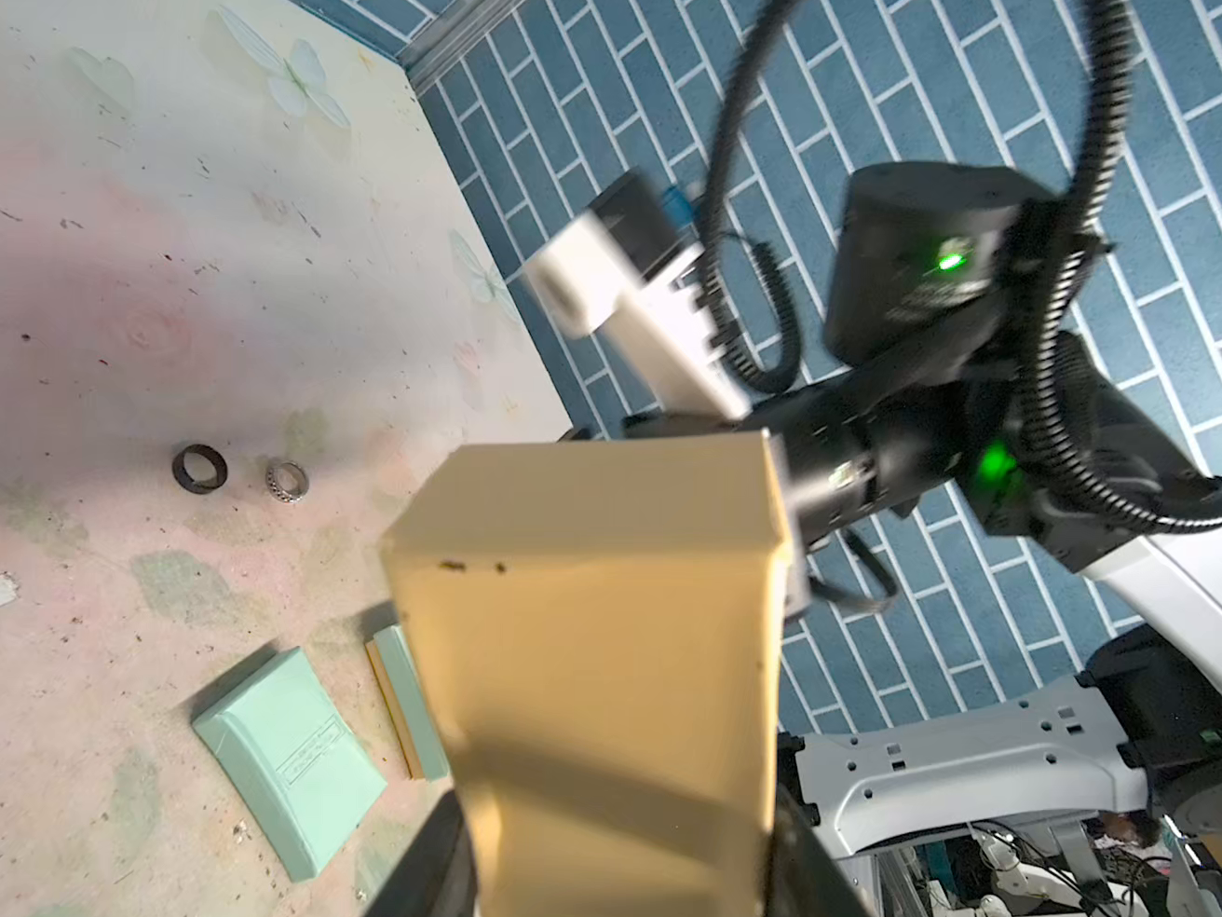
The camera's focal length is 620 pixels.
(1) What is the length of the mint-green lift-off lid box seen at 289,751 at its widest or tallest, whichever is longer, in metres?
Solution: 0.083
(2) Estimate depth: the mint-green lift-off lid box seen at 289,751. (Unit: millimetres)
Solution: 278
